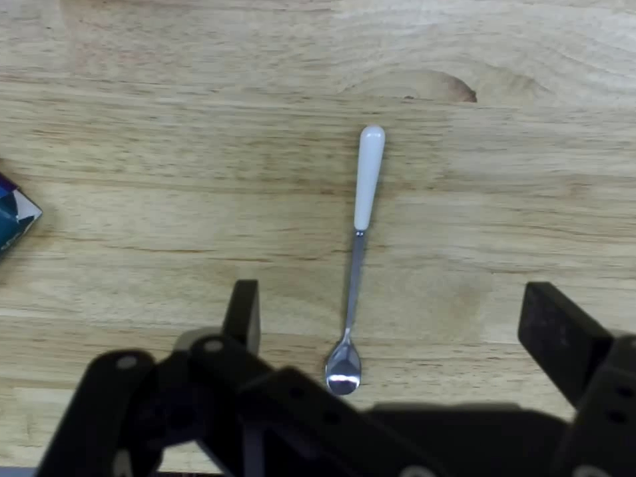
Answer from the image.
camera to the spot at <463, 60> distance pls
Round it. Tell me briefly.
The depth of the spot at <463, 60> is 27 cm.

which of the spot at <52, 36> and the spot at <166, 400> does the camera see from farther away
Answer in a sentence.
Of the spot at <52, 36> and the spot at <166, 400>, the one sitting further away is the spot at <52, 36>.

In this picture, how far from the camera is the spot at <491, 155>? Round it. Tell me briefly.
The spot at <491, 155> is at a depth of 29 cm.

I'd like the distance from the camera to the spot at <97, 46>. Round it. Answer in a sentence.
The photo places the spot at <97, 46> at a depth of 26 cm.

